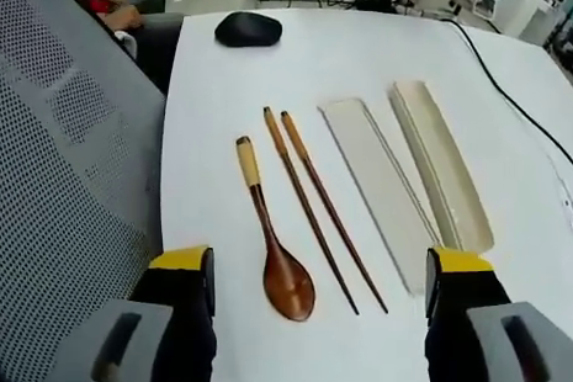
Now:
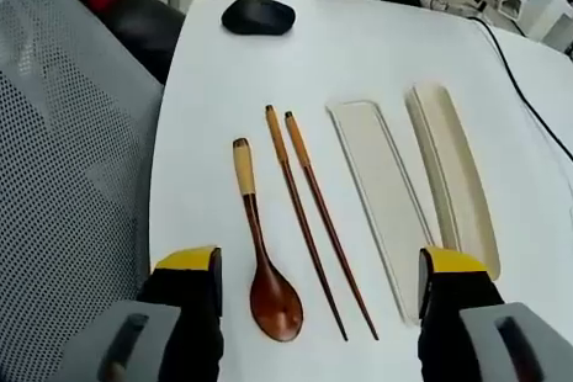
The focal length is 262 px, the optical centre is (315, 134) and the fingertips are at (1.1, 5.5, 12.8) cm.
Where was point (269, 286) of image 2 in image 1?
[280, 269]
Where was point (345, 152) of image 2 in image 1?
[338, 144]
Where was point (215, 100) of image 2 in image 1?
[215, 105]
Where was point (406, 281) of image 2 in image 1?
[406, 256]
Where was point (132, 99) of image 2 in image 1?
[136, 107]
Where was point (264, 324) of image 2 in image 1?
[279, 305]
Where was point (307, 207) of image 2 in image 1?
[309, 194]
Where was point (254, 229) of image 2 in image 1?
[262, 216]
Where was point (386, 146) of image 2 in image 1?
[374, 136]
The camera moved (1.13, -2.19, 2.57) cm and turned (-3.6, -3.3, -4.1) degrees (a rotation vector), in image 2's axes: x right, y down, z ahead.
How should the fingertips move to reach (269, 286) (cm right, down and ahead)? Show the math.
Match in image 1: (280, 269)
Lens distortion: too large to triangulate
Depth ≈ 17.3 cm
Right of the camera ≈ -3.6 cm
Down from the camera ≈ 11.7 cm
Offset = (right, down, depth) - fingertips = (-3.6, 11.7, 17.3) - (1.1, 5.5, 12.8) = (-4.7, 6.2, 4.5) cm
Would the fingertips close on that exact spot? no
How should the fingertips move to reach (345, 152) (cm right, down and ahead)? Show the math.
Match in image 1: (338, 144)
Lens distortion: small
Corrected for the turn = (338, 144) rotated by (3.6, 3.3, 4.1) degrees = (353, 130)
Shift in y = 130 - 152 = -22 px
Pixels from centre = 130 - 134 = -4 px
Depth = (focal length * move down - pixels from centre * move ahead) / shift = (262 * (-2.19) - (-4) * 2.57) / (-22) = (-573.78 - (-10.28)) / (-22) = -563.5 / (-22) = 25.6 cm
Right of the camera = (x - centre x) * depth / focal length = (345 - 315) * 25.6 / 262 = 2.9 cm
Down from the camera = (y - centre y) * depth / focal length = (152 - 134) * 25.6 / 262 = 1.8 cm
Offset = (right, down, depth) - fingertips = (2.9, 1.8, 25.6) - (1.1, 5.5, 12.8) = (1.8, -3.7, 12.8) cm
Would the fingertips close on that exact spot? no
